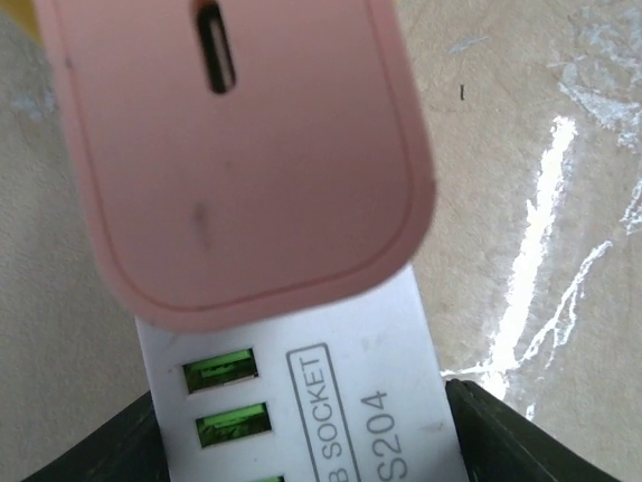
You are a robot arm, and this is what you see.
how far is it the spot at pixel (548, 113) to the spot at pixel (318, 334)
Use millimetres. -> 83 millimeters
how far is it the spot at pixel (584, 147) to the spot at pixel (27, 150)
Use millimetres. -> 139 millimeters
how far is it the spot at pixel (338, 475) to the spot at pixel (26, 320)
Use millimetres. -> 84 millimeters
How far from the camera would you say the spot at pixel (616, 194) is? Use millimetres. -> 108 millimeters
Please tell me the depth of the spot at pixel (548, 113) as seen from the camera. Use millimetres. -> 110 millimeters
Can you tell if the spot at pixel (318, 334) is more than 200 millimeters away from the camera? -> no
